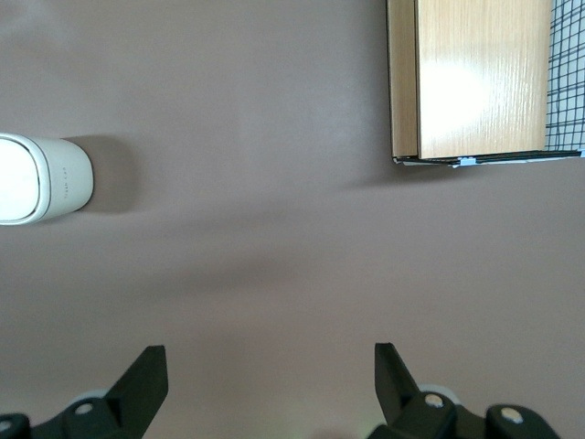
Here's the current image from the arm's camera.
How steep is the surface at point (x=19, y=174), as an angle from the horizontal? 3 deg
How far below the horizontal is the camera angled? 80 deg
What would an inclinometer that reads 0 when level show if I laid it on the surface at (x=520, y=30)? 5 deg
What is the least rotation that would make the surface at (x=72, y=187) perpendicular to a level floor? 4 deg
